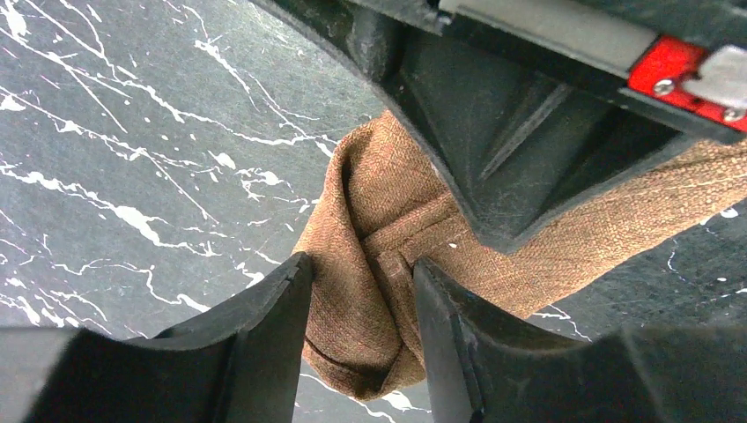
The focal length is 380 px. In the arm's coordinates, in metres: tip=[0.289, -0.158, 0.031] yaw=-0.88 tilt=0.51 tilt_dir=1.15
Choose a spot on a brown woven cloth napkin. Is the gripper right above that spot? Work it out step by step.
Brown woven cloth napkin: pixel (388, 220)
Spot straight below the gripper: (360, 260)
Offset right in the image ≈ 0.010 m
Offset up in the image ≈ 0.015 m
Image right, in the arm's axes = (cos(yaw), sin(yaw)) = (cos(-0.88), sin(-0.88)) = (0.637, -0.771)
Image up, in the arm's axes = (-sin(yaw), cos(yaw)) = (0.771, 0.637)
Move = offset right * image right + offset up * image up = 0.010 * (0.637, -0.771) + 0.015 * (0.771, 0.637) = (0.018, 0.002) m
New position = tip + move = (0.289, -0.158) + (0.018, 0.002) = (0.307, -0.156) m
Length of the move = sqrt(0.018^2 + 0.002^2) = 0.018 m
Lined up (within 0.02 m)? 0.018 < 0.02, so yes
